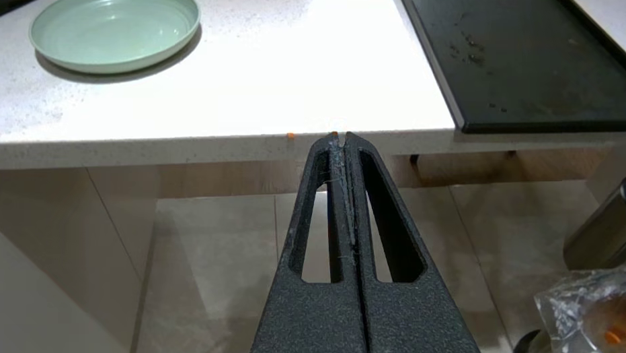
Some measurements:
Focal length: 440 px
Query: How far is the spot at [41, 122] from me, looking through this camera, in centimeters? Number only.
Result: 44.0
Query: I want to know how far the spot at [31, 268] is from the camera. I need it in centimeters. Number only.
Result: 61.6
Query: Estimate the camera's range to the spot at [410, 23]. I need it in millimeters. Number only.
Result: 604
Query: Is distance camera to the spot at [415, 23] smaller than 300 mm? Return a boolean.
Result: False
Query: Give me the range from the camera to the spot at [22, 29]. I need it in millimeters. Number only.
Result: 551
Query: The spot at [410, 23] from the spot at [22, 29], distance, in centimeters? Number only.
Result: 51.0
